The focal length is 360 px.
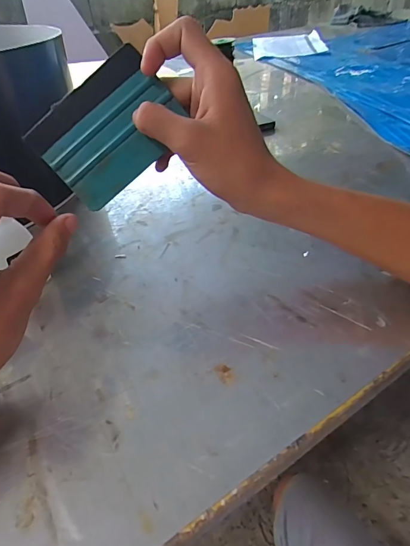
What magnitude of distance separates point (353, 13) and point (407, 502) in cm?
191.2

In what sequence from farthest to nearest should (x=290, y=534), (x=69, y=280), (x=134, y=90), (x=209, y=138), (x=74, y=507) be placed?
(x=290, y=534)
(x=69, y=280)
(x=134, y=90)
(x=209, y=138)
(x=74, y=507)

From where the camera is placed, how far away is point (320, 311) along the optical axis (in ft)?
0.865

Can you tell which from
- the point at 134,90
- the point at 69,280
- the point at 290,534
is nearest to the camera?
the point at 134,90

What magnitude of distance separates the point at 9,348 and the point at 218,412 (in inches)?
4.64

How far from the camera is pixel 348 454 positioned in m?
0.899

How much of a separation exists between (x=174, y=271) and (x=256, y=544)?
0.748 metres

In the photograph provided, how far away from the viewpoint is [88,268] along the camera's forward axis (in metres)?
0.320

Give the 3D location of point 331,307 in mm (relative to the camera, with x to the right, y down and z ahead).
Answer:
(92, 25, 266)

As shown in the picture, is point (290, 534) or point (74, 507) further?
point (290, 534)

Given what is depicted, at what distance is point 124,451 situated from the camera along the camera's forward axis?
19.5cm

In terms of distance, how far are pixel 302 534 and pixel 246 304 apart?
1.678 feet

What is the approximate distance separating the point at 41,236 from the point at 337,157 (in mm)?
411

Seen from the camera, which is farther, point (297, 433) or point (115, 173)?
point (115, 173)

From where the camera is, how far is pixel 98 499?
17.8cm

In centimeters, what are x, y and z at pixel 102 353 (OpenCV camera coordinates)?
(-6.9, 5.4, 24.5)

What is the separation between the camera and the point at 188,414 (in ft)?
0.682

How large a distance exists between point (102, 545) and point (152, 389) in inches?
3.08

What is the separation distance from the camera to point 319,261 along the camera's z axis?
308mm

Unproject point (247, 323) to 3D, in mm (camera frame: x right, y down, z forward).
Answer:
(30, 36, 258)

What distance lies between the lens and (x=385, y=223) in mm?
237

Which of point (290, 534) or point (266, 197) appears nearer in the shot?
point (266, 197)

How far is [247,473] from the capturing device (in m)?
0.184
